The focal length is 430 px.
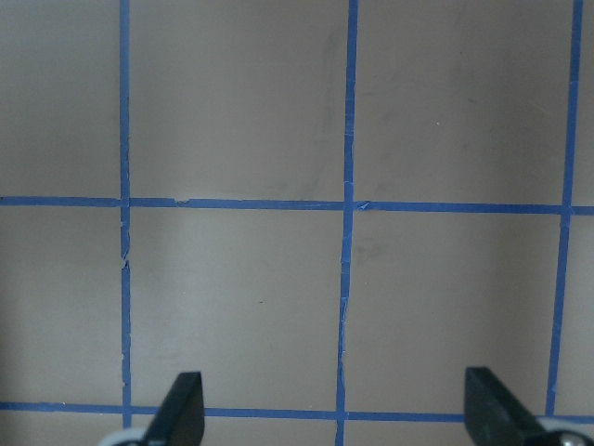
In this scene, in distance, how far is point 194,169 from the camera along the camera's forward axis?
0.47m

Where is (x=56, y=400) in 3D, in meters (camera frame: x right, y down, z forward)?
(-0.276, 0.201, 0.488)

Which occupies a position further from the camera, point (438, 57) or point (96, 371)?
point (96, 371)

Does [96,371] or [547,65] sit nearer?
[547,65]

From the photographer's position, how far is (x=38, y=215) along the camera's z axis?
1.556ft

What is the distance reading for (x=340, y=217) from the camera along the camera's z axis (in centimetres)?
47.0

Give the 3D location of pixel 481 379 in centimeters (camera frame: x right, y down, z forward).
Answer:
(5.7, 4.8, 13.4)

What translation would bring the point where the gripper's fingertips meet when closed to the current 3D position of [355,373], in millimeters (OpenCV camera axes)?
(52, 109, 322)

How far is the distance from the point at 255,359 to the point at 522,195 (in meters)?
0.34

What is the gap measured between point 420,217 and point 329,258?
10.9cm

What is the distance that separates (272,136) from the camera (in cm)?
46.5

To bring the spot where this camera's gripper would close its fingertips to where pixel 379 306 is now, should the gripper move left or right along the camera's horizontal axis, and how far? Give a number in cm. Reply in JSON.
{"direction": "right", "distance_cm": 7.7}

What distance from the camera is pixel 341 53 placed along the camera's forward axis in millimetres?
457

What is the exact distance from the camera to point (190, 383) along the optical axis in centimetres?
13.6

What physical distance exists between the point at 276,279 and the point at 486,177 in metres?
0.25

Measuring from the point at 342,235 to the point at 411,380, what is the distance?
18.0cm

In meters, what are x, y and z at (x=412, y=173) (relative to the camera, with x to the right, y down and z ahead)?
(0.123, -0.055, 0.465)

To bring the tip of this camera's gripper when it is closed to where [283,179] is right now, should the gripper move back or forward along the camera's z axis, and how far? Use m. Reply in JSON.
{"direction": "forward", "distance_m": 0.307}

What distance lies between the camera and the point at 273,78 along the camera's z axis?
18.11 inches

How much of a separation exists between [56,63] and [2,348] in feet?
1.06

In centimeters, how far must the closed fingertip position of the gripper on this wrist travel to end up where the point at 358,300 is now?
32.2

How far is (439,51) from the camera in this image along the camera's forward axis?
0.46m

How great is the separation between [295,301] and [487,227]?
0.23 meters

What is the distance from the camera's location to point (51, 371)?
1.595 ft
